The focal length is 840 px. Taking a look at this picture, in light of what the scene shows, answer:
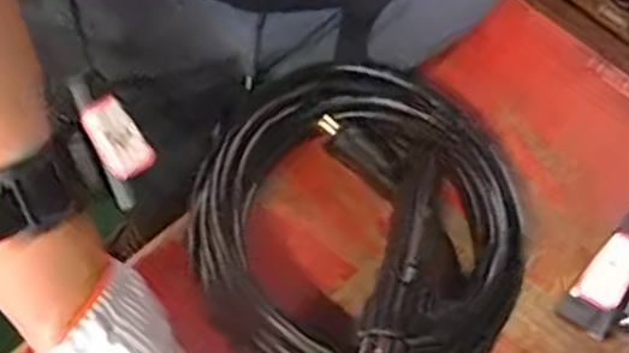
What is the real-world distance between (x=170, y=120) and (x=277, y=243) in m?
0.20

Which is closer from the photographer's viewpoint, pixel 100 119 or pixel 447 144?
pixel 100 119

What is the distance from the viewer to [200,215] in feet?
1.90

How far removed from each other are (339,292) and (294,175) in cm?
9.0

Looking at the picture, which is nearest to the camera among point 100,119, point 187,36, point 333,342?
point 100,119

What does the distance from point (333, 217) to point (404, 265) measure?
3.53 inches

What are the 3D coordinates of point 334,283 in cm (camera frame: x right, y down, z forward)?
(1.4, 7.5, 58.4)

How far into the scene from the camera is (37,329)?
39.1 cm

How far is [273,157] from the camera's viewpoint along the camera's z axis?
603mm

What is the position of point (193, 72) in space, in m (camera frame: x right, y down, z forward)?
(-0.096, -0.082, 0.665)

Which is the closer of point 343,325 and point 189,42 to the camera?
point 343,325

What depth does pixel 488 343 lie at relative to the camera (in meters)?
0.54

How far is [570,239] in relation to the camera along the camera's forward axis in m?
0.61

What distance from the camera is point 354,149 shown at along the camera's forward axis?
60.5cm

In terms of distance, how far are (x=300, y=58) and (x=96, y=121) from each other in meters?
0.25

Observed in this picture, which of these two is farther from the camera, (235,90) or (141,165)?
(235,90)

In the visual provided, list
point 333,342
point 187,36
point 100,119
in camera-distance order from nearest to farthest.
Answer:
point 100,119, point 333,342, point 187,36

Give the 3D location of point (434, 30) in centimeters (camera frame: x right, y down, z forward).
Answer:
(8.9, -10.8, 63.7)

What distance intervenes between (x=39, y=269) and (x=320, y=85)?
0.28 meters

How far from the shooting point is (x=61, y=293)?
15.35 inches

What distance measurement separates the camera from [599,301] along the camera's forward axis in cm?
43.9

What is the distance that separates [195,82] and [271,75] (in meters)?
0.07

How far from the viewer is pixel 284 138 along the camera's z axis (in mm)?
604
